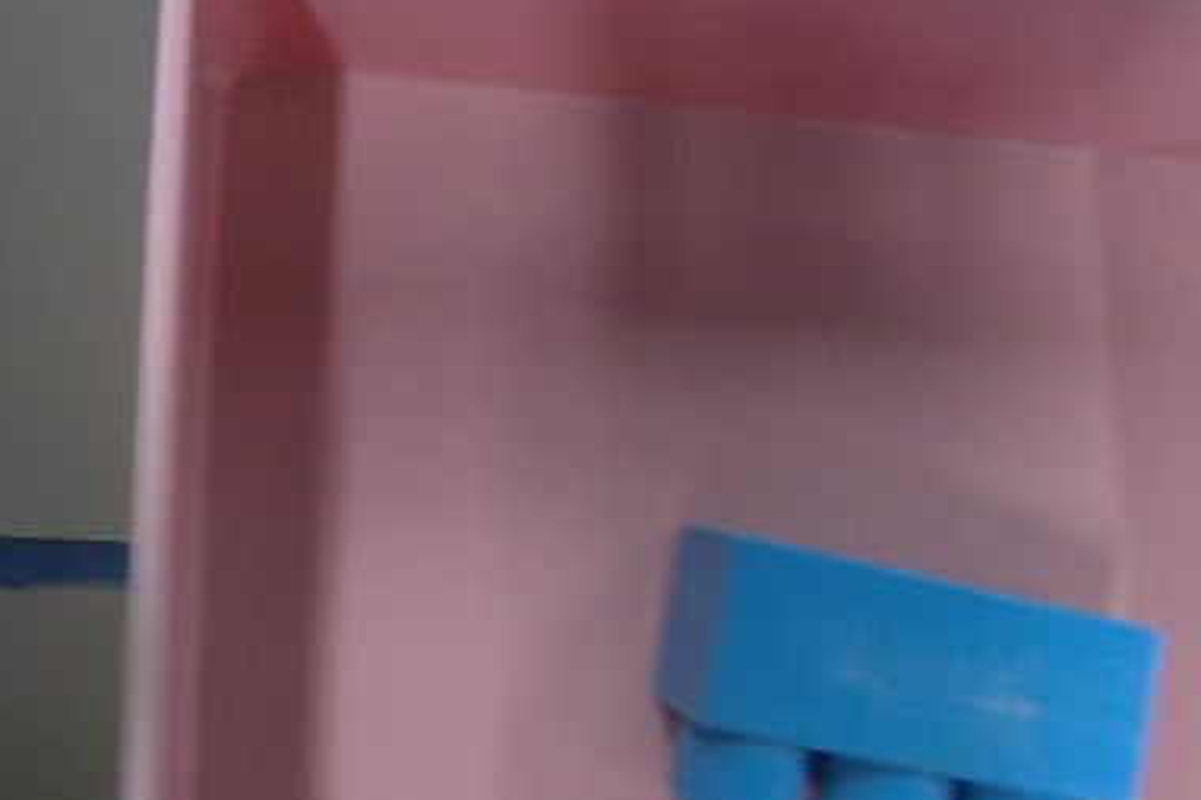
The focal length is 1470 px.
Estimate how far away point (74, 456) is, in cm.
30.1
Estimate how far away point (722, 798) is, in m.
0.291
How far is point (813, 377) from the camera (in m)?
0.331
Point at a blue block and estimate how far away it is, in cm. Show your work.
Pixel: (971, 713)
Edge pixels: (663, 666), (1139, 765)
Size in pixels = sqrt((1139 - 663)**2 + (765 - 666)**2) = 486 px
True size ~ 9.9 cm
Depth = focal length * true size / size in pixels = 1470 * 9.9 / 486 = 29.9 cm
